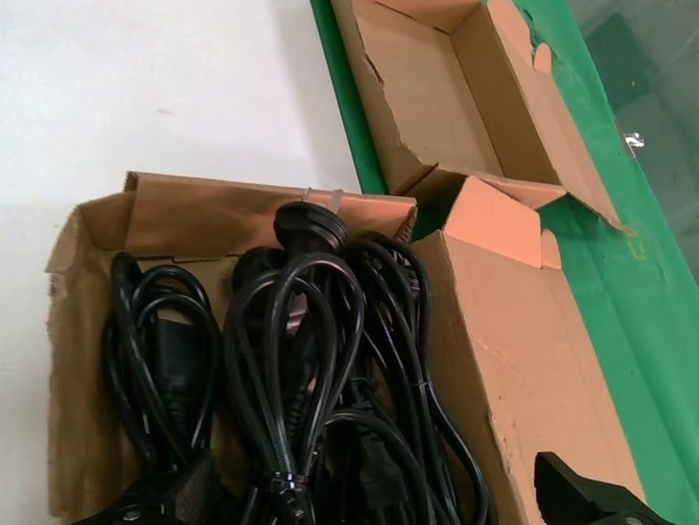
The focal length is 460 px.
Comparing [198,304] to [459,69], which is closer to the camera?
[198,304]

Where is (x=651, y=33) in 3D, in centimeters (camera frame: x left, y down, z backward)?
(-298.7, -226.5, -451.5)

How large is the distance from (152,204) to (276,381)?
0.099 meters

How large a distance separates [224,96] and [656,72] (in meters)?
5.070

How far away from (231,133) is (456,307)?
0.612 ft

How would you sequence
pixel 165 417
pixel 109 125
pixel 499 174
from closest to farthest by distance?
pixel 165 417 < pixel 109 125 < pixel 499 174

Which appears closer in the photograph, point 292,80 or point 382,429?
point 382,429

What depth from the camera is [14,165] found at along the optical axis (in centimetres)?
22.1

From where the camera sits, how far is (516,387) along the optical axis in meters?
0.304

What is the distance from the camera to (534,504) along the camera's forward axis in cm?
26.3

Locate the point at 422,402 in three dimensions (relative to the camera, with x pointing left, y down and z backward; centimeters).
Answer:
(-4.0, 7.8, -25.5)

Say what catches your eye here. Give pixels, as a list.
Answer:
- cords (301,359)

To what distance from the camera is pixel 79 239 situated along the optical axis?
0.193 metres

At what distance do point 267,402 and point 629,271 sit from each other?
0.537 metres

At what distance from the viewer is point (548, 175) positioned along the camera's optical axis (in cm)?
44.1

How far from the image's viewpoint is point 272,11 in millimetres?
381

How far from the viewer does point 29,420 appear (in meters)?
0.184

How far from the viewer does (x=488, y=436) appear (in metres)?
0.265
